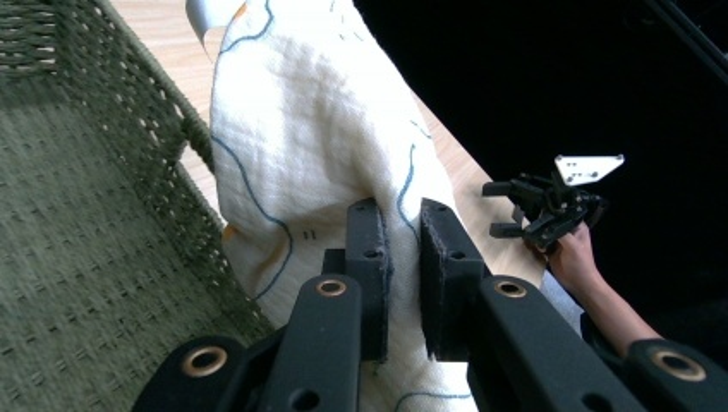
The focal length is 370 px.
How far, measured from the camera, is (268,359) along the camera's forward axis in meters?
0.063

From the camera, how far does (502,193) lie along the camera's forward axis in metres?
0.567

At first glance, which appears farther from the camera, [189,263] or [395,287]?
[189,263]

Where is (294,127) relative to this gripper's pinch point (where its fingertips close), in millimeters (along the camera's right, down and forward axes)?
(-32, -33, 7)

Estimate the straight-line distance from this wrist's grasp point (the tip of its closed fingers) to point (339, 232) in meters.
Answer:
0.020

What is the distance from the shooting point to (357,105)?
0.343 ft

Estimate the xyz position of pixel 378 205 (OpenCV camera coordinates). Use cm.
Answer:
(0.4, 0.0, 10.1)

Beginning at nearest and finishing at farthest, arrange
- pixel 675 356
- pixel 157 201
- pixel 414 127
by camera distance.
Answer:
pixel 675 356 → pixel 414 127 → pixel 157 201

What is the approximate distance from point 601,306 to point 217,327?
1.713 ft

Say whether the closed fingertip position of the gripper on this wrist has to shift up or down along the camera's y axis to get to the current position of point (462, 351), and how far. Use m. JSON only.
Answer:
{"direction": "down", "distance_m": 0.024}

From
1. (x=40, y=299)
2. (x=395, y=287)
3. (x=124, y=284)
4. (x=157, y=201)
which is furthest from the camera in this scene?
(x=157, y=201)

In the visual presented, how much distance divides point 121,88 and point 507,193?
0.498 meters

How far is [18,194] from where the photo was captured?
23.9cm

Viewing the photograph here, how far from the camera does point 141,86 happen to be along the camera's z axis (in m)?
0.223

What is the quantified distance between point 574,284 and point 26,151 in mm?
632

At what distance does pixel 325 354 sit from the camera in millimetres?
55

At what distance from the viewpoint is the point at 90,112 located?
28.9 cm

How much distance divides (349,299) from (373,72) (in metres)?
0.076

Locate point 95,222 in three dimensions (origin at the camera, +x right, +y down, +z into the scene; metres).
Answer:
(-0.186, 0.011, 0.255)

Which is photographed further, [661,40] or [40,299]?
[661,40]

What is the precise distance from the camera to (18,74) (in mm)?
276

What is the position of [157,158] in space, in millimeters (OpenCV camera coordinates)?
(-138, -32, 247)

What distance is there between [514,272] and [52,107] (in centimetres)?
54.5

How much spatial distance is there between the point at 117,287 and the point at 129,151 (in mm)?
98

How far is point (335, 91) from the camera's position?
110 millimetres

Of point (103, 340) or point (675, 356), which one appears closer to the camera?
point (675, 356)

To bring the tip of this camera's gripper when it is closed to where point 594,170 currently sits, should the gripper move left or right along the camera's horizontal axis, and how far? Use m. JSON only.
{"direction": "right", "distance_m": 0.298}
